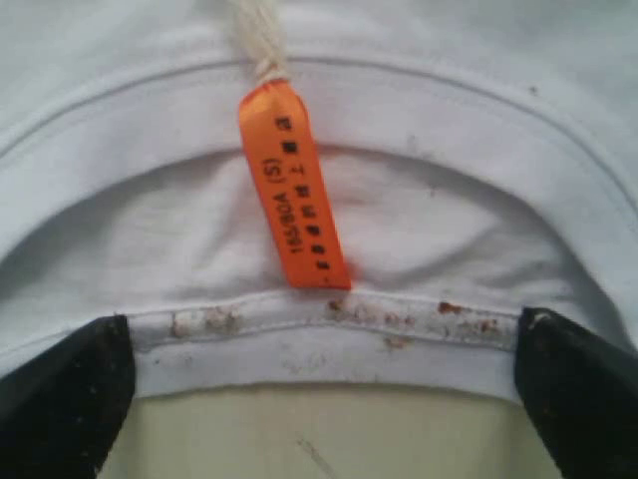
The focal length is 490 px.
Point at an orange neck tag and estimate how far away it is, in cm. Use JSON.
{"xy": [293, 184], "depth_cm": 9.4}
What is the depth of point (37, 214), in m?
0.11
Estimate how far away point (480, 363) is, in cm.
12.4
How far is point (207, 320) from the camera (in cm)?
11.8
